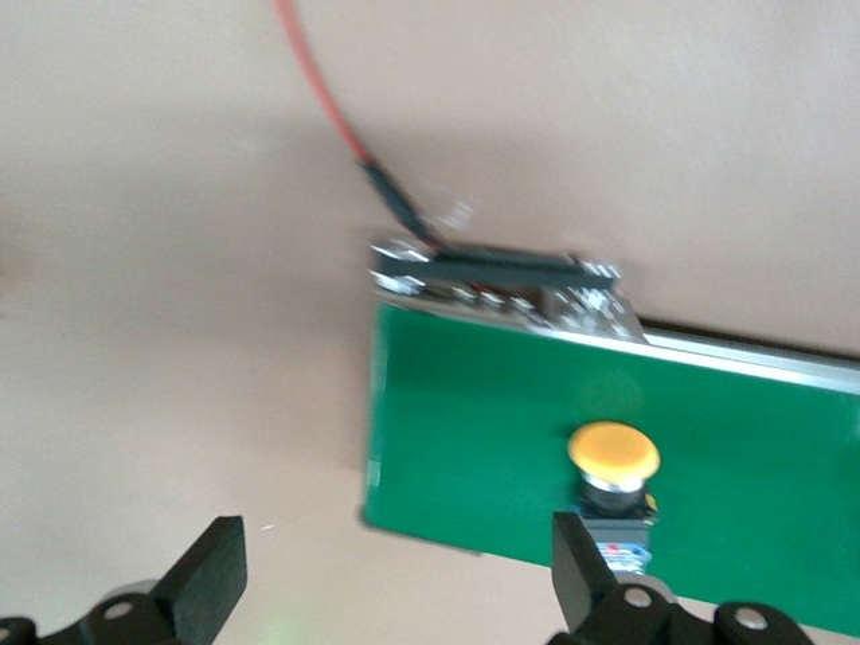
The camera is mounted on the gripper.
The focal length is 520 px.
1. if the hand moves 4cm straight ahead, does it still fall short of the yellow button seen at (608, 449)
yes
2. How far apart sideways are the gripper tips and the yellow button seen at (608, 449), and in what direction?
right: 9.6cm
